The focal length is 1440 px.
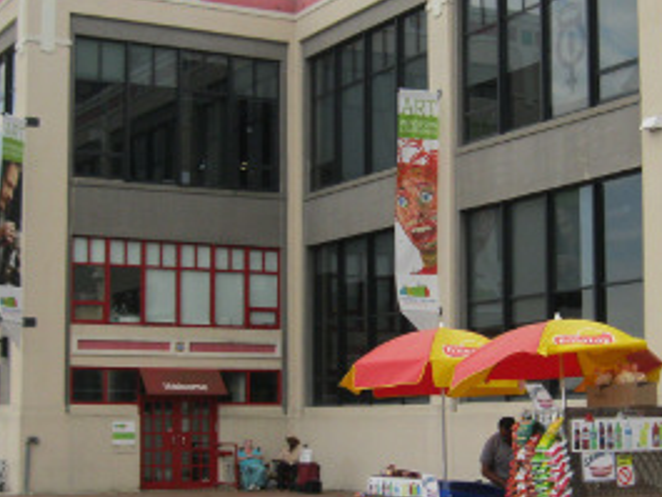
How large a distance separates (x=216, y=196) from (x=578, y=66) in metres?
11.7

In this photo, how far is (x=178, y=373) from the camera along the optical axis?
110ft

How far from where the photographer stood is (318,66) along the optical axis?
114 feet

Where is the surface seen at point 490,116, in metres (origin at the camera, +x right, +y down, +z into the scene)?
(3.09, -2.56, 27.63)

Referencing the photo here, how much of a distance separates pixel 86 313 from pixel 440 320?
9.45 m

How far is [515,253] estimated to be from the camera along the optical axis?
87.7ft

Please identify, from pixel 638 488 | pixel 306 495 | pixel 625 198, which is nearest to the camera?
pixel 638 488

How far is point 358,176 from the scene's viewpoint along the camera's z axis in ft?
106

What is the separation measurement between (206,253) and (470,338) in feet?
62.7

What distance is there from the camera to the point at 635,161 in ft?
76.8

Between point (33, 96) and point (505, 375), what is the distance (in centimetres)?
2057

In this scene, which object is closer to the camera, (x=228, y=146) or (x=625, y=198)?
(x=625, y=198)

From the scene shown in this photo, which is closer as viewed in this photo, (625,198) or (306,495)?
(625,198)

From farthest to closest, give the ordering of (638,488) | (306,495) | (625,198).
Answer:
(306,495)
(625,198)
(638,488)

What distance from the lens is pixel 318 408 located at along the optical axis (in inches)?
1317

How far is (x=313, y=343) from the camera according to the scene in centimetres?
3411

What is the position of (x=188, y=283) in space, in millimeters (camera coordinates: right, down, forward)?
(-3341, 818, 34136)

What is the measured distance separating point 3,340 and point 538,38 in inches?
562

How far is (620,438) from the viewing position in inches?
494

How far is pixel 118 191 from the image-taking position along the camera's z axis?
33.4 m

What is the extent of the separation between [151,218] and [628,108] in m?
13.6

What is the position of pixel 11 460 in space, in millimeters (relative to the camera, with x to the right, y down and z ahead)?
(-6963, 4627, 31977)

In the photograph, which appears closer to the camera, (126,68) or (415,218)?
(415,218)
